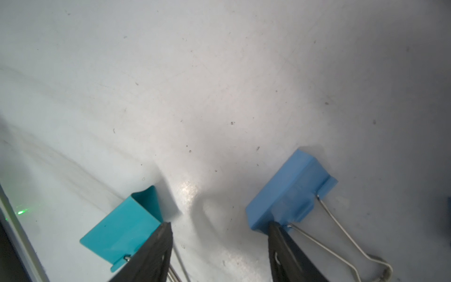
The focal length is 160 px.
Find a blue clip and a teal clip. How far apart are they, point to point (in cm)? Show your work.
Blue clip: at (282, 204), depth ≈ 9.0 cm
Teal clip: at (116, 238), depth ≈ 10.6 cm
Difference in the image plane ≈ 10.8 cm
Depth difference = 10.6 - 9.0 = 1.6 cm
Distance = √(difference in the image plane² + depth difference²) = √(10.8² + 1.6²) = 10.9 cm
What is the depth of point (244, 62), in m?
0.107
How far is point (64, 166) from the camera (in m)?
0.136
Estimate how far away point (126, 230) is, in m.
0.104
